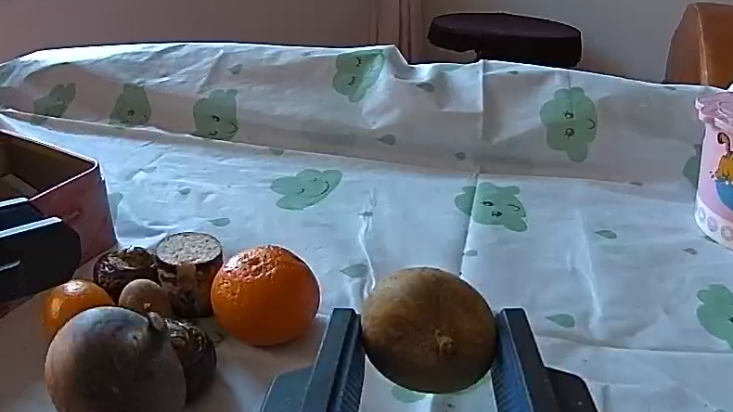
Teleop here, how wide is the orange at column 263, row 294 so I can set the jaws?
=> around 1.8 inches
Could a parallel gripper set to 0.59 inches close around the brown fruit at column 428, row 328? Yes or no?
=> no
